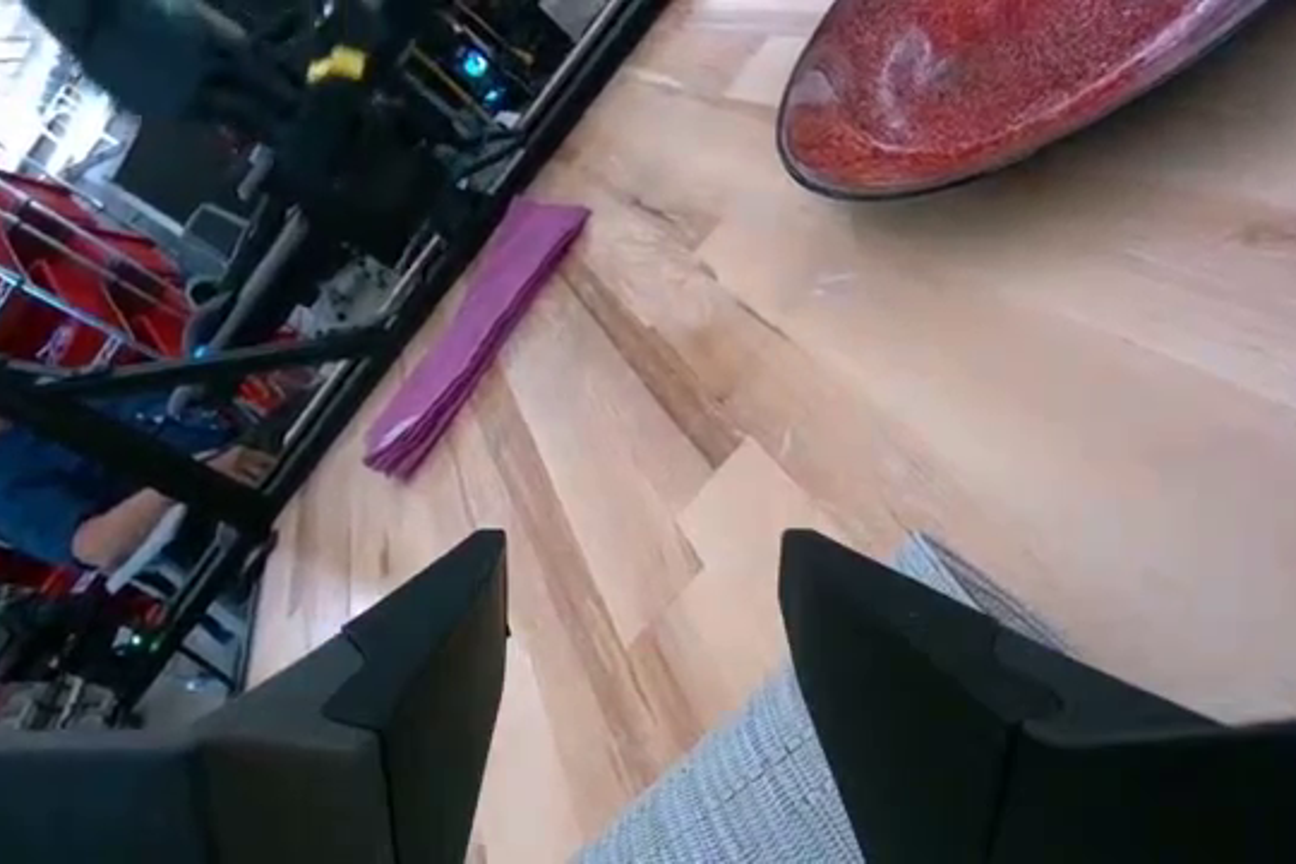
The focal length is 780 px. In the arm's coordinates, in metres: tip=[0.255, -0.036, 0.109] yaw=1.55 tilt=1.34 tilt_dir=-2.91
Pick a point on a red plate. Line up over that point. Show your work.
Red plate: at (944, 85)
Where the gripper would land: (1047, 826)
Gap right in the picture ≈ 0.086 m, after correcting for the viewing angle (in raw pixels, the point is left of the landing spot)
Gap up in the picture ≈ 0.249 m
Picture right, in the arm's axes = (cos(yaw), sin(yaw)) = (cos(1.55), sin(1.55)) = (0.021, 1.000)
Picture up, in the arm's axes = (-sin(yaw), cos(yaw)) = (-1.000, 0.021)
Move = gap right × picture right + gap up × picture up = 0.086 × (0.021, 1.000) + 0.249 × (-1.000, 0.021) = (-0.247, 0.091) m
Target = tip + move = (0.255, -0.036) + (-0.247, 0.091) = (0.008, 0.055) m
Length of the move = √((-0.247)² + 0.091²) = 0.263 m
Lined up already (within 0.02 m)? 0.263 ≥ 0.02, so no
